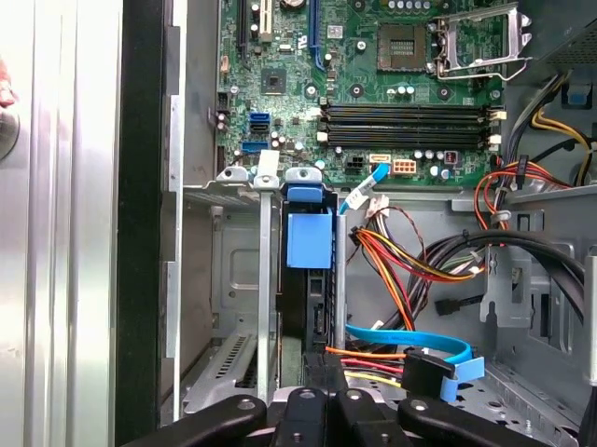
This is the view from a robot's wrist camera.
Quick check: width of the chip @ (401,42)? Give it in cm.
Roughly 4.1 cm
Guess how far the motherboard @ (328,83) is from the lens. Give it in cm.
Roughly 31.7 cm
What's the camera's distance to the chip @ (401,42)? Give it in cm.
Roughly 31.6 cm
